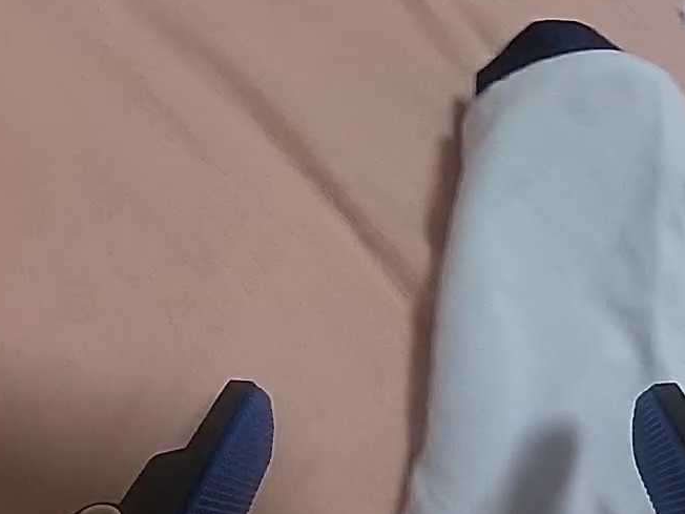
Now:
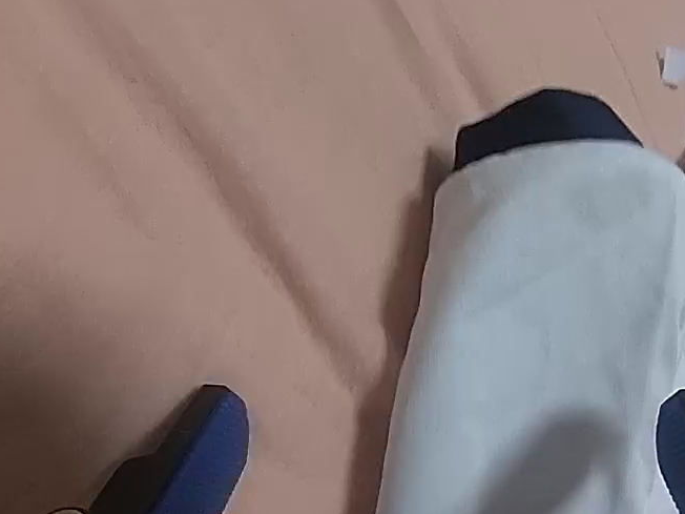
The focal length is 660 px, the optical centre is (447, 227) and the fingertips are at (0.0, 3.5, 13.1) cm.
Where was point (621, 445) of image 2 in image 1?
[644, 314]
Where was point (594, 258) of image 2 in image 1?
[591, 147]
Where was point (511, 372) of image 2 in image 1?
[532, 254]
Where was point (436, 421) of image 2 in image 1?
[472, 306]
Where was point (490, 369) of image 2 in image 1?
[513, 253]
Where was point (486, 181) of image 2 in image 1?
[492, 101]
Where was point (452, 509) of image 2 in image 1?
[495, 387]
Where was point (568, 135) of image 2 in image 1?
[556, 52]
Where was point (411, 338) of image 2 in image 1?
[447, 242]
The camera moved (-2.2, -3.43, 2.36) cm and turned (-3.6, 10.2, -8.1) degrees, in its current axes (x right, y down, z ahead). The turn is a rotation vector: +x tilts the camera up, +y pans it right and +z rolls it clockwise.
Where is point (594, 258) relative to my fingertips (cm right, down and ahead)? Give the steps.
Match in image 1: (591, 147)
Lens distortion: small
Corrected for the turn = (591, 147) rotated by (3.6, -10.2, 8.1) degrees = (485, 120)
Shift in y = 120 − 258 = -138 px
Pixels from centre = 120 − 227 = -107 px
Depth = (focal length × move down − pixels from centre × move ahead) / shift = (660 × (-3.43) − (-107) × 2.36) / (-138) = (-2263.8 − (-252.52)) / (-138) = -2011.28 / (-138) = 14.6 cm
Right of the camera = (x − centre x) × depth / focal length = (594 − 447) × 14.6 / 660 = 3.3 cm
Down from the camera = (y − centre y) × depth / focal length = (258 − 227) × 14.6 / 660 = 0.7 cm
Offset = (right, down, depth) − fingertips = (3.3, 0.7, 14.6) − (0.0, 3.5, 13.1) = (3.3, -2.8, 1.5) cm
Between the fingers? no
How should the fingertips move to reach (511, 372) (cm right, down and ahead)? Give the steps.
Match in image 1: (532, 254)
Lens distortion: small
Corrected for the turn = (532, 254) rotated by (3.6, -10.2, 8.1) degrees = (413, 216)
Shift in y = 216 − 372 = -156 px
Pixels from centre = 216 − 227 = -11 px
Depth = (focal length × move down − pixels from centre × move ahead) / shift = (660 × (-3.43) − (-11) × 2.36) / (-156) = (-2263.8 − (-25.96)) / (-156) = -2237.84 / (-156) = 14.3 cm
Right of the camera = (x − centre x) × depth / focal length = (511 − 447) × 14.3 / 660 = 1.4 cm
Down from the camera = (y − centre y) × depth / focal length = (372 − 227) × 14.3 / 660 = 3.1 cm
Offset = (right, down, depth) − fingertips = (1.4, 3.1, 14.3) − (0.0, 3.5, 13.1) = (1.4, -0.4, 1.2) cm
Between the fingers? maybe
